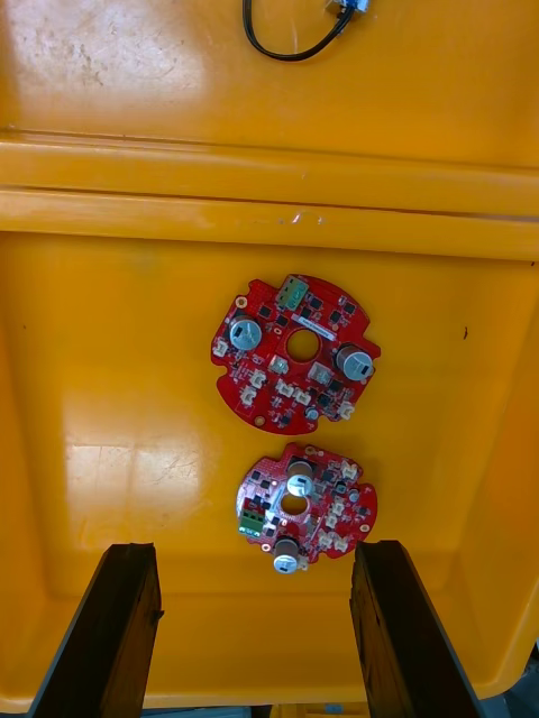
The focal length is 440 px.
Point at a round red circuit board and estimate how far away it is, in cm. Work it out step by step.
Position in the image: (261, 377)
Edges: (256, 425), (331, 284)
Apparent span = sqrt((331 - 256)^2 + (425 - 284)^2) = 160 px
Actual span: about 9.0 cm
Distance from the camera = focal length * actual span / apparent span = 440 * 9.0 / 160 = 24.8 cm
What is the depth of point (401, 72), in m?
0.204
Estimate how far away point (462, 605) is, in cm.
31.8
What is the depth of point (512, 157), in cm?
22.1
